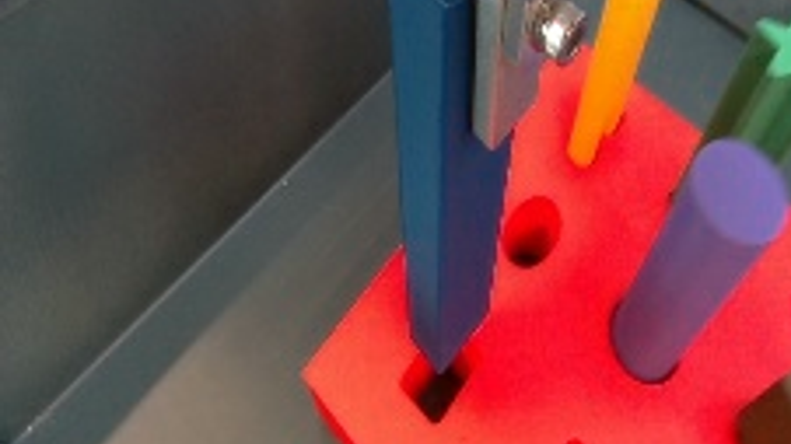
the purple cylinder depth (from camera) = 18 cm
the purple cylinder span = 10 cm
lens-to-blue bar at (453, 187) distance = 16 cm
